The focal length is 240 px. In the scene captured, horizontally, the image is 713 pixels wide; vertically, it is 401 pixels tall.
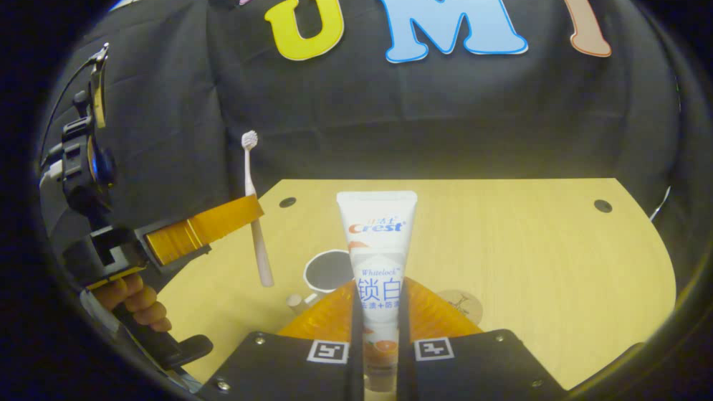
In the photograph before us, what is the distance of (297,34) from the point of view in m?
0.560

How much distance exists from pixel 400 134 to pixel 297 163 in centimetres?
43.4

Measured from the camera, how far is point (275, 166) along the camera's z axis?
920 millimetres

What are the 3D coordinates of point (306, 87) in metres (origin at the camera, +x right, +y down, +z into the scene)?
(-0.175, -0.415, 0.668)

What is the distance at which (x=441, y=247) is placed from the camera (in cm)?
39.5

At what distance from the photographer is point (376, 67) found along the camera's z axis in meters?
0.540

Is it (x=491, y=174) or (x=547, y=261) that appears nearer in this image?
(x=547, y=261)

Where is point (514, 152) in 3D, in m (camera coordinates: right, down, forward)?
(0.411, -0.138, 0.492)

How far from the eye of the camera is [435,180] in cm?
61.3

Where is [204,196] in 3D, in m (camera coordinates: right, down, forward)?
(-0.666, -0.004, 0.853)

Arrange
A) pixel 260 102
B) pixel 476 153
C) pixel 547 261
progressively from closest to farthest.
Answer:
pixel 547 261
pixel 476 153
pixel 260 102

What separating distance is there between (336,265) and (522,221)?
37.7cm

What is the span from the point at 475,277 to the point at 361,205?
0.304 meters

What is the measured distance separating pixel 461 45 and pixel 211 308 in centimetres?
85.4

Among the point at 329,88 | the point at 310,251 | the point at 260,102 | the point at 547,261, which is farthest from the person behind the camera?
the point at 260,102

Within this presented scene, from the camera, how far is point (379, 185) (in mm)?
650

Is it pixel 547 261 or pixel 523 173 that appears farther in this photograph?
pixel 523 173

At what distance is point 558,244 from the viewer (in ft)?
0.978

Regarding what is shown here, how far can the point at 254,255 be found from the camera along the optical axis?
0.470m

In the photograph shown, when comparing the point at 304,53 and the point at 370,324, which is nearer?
the point at 370,324

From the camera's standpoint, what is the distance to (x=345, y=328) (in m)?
0.089

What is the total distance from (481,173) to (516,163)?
10.9 centimetres

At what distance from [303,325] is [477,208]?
479 millimetres
